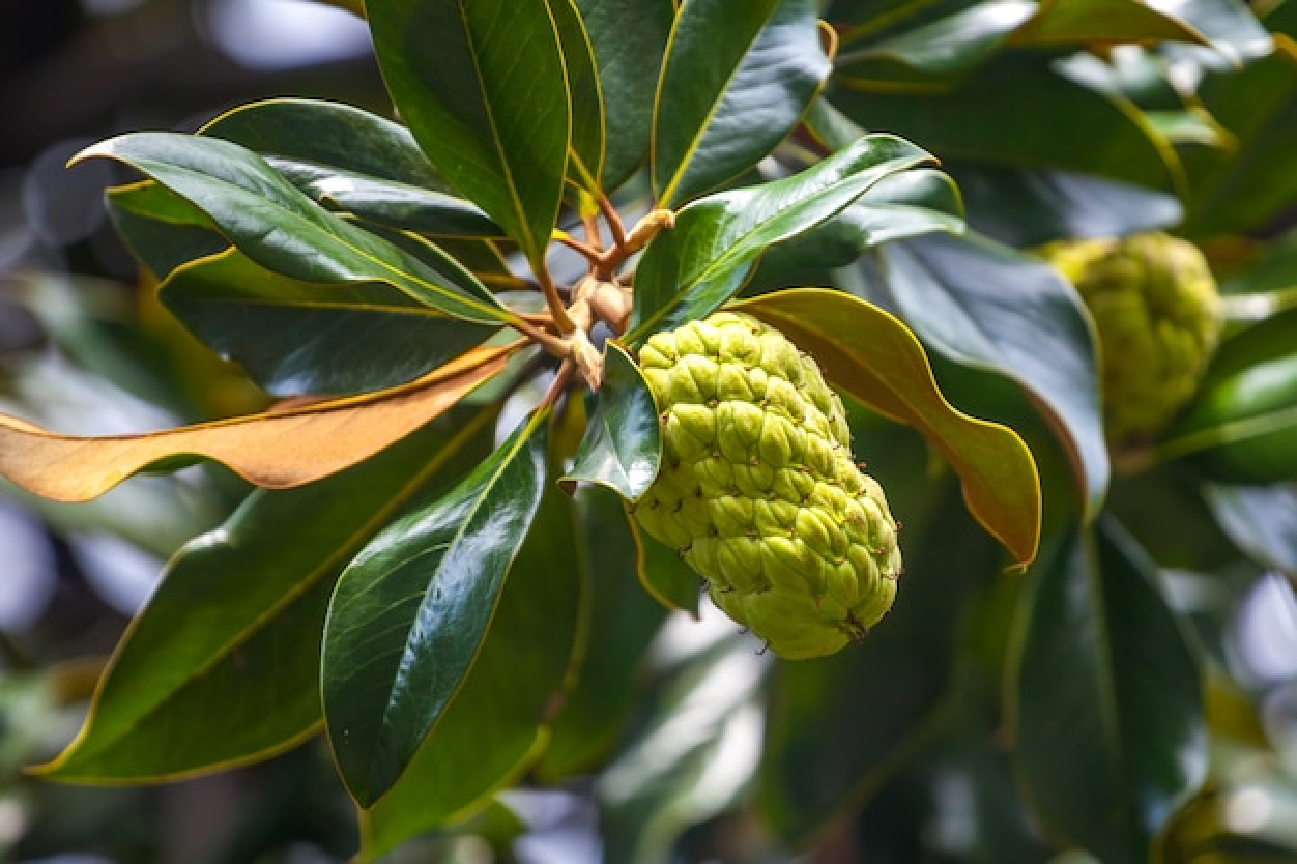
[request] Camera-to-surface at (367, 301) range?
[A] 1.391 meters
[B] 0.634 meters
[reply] [B] 0.634 meters
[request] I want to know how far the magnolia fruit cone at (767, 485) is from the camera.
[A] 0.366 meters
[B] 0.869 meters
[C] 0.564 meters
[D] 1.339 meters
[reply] [C] 0.564 meters
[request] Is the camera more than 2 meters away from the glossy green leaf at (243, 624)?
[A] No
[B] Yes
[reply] [A] No
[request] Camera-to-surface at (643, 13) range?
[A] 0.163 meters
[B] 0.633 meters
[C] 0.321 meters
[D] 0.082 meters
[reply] [B] 0.633 meters
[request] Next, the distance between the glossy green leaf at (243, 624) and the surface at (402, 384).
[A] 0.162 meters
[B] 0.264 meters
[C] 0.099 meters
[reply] [C] 0.099 meters
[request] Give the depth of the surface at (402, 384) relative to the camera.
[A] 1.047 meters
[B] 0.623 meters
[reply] [B] 0.623 meters
